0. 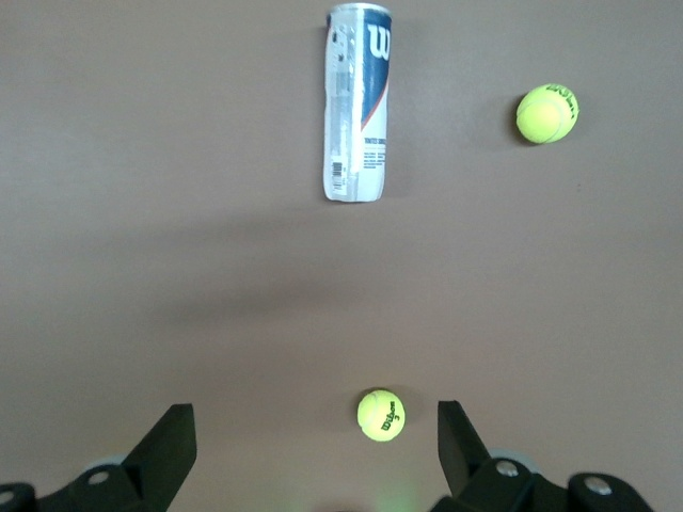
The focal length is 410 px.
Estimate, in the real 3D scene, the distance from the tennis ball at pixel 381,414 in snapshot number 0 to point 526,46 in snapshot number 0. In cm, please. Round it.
I'd say 52 cm.
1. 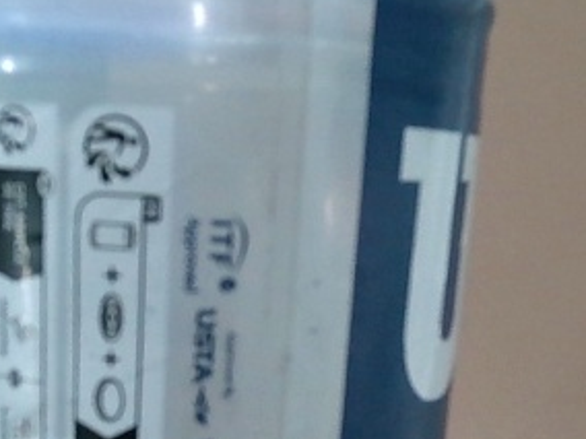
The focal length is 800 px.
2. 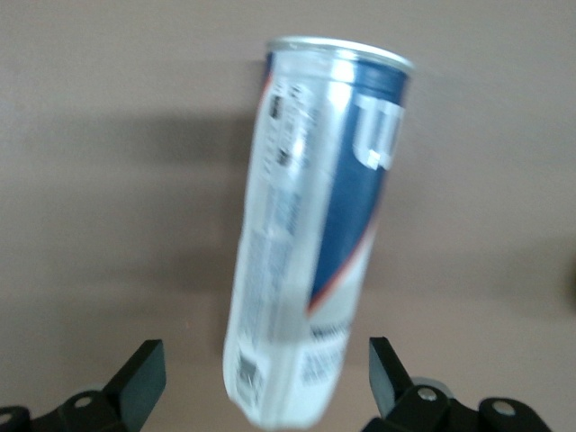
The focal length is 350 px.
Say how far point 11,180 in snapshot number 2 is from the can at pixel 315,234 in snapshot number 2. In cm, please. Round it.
I get 22 cm.
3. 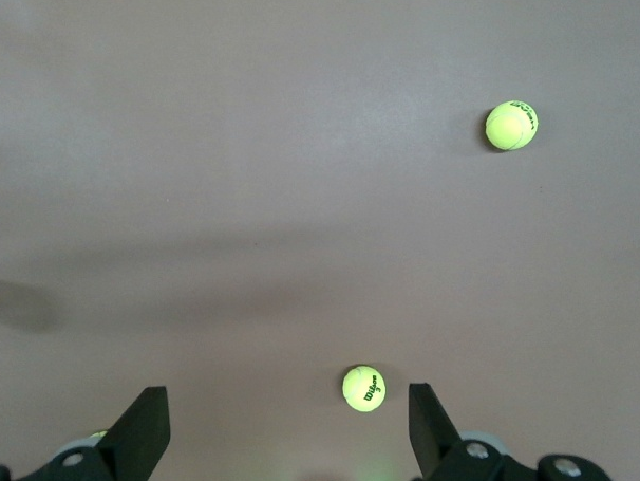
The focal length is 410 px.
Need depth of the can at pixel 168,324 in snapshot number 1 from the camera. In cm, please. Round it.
8 cm from the camera.
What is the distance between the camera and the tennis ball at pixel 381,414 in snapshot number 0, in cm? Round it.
I'd estimate 58 cm.
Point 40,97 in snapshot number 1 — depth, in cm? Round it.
The camera is 8 cm from point 40,97 in snapshot number 1.
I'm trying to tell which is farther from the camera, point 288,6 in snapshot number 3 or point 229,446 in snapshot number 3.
Point 229,446 in snapshot number 3 is farther.
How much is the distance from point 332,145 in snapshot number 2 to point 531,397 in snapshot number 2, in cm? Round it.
27 cm
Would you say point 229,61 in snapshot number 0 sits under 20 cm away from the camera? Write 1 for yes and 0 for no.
0
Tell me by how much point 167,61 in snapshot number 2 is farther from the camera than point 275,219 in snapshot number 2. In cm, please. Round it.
The gap is 5 cm.
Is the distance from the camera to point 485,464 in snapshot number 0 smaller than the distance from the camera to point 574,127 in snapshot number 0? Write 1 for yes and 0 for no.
1
